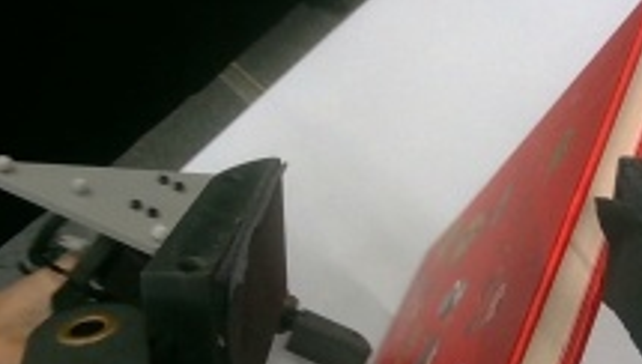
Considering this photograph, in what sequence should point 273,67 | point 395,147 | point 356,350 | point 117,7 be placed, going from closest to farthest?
point 356,350 < point 395,147 < point 117,7 < point 273,67

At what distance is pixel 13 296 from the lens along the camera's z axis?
0.983 ft

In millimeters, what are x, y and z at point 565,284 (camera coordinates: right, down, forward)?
(35, 15, 91)

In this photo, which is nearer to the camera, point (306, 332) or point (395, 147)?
point (306, 332)

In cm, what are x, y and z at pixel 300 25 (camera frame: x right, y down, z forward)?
(-4.5, -35.9, 148.7)

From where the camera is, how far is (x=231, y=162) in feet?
1.539

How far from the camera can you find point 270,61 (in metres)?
1.474

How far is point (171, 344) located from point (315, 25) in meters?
1.457

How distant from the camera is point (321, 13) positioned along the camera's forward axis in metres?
1.505

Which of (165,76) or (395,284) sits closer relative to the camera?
(395,284)

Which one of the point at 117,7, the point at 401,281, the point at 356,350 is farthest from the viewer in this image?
the point at 117,7

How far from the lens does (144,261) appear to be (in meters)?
0.261

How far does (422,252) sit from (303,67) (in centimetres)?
19.4

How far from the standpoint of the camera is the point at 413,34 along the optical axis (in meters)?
0.456

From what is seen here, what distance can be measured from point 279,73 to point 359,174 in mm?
1044

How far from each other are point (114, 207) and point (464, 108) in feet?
0.758

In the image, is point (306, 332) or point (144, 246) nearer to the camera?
point (144, 246)

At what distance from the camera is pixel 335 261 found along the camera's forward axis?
38.5 cm

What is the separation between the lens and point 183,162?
1409mm

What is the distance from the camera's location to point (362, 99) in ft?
1.462

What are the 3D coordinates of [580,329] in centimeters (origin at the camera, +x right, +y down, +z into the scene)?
(3.6, 2.0, 8.7)

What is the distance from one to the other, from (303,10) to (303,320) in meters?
1.283

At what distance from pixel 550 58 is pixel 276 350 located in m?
0.239
